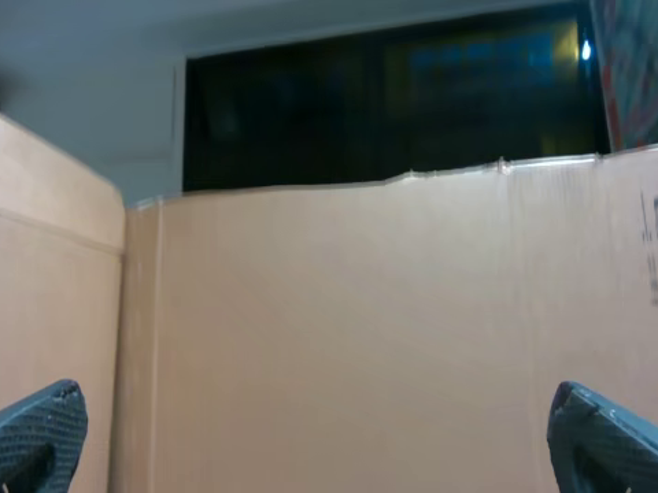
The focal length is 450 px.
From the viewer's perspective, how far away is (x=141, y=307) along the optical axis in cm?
90.8

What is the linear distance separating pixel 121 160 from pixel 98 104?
48.6cm

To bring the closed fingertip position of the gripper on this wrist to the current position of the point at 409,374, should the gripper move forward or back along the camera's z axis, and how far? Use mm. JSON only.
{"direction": "forward", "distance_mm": 652}

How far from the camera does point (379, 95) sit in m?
2.703

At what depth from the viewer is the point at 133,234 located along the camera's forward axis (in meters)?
0.938

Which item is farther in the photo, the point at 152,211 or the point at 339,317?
the point at 152,211

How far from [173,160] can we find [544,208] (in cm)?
260.6

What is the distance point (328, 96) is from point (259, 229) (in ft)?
6.942

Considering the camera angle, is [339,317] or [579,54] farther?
[579,54]

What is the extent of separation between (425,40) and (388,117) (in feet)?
1.716

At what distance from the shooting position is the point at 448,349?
0.738 meters

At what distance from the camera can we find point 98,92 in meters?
3.086

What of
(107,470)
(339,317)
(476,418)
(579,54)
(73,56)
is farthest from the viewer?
(73,56)

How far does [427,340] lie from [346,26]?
2.568 meters

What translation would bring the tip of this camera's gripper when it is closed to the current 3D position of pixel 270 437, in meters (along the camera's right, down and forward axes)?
(-0.100, 0.308, 0.696)

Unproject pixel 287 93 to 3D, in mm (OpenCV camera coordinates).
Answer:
(-269, -971, 2825)

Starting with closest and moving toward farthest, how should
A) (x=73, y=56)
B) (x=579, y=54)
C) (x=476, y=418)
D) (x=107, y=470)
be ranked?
(x=476, y=418)
(x=107, y=470)
(x=579, y=54)
(x=73, y=56)

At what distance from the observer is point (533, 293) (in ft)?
2.367

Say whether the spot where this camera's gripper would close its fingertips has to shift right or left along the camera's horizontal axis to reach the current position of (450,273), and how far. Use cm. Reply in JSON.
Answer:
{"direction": "right", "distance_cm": 20.7}

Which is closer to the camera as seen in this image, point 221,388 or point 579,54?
point 221,388

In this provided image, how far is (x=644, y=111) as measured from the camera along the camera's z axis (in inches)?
79.66

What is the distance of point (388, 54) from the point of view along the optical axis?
2733mm

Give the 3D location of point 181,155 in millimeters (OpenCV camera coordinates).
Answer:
(-972, -600, 2894)

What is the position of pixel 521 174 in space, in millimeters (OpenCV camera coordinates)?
(318, -119, 751)

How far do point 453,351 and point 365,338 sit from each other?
145 mm

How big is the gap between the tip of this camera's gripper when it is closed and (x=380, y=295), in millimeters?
690

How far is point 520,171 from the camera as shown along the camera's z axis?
2.467 ft
